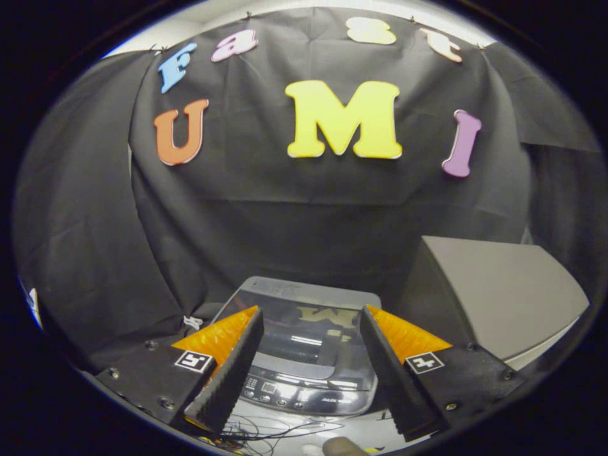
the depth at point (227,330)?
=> 111 millimetres.
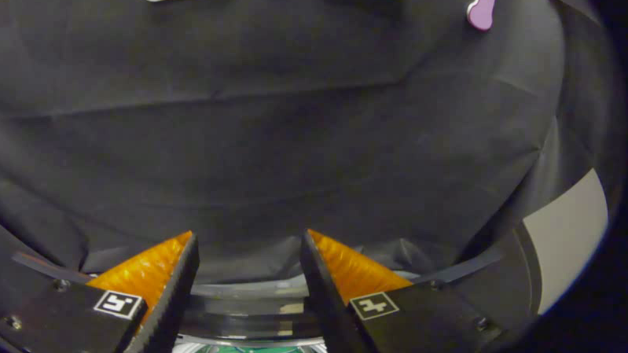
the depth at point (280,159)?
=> 453 millimetres.
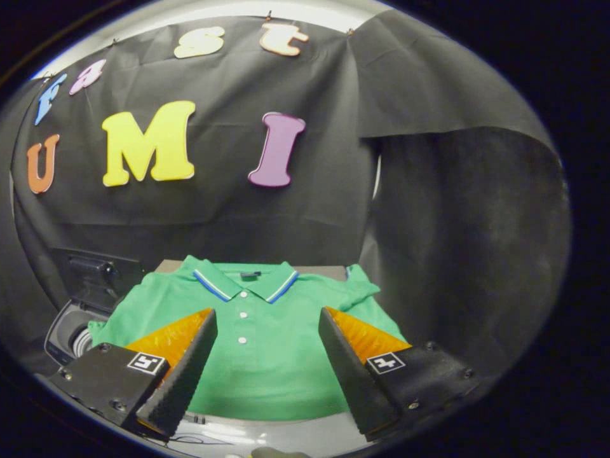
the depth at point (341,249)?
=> 767 millimetres.
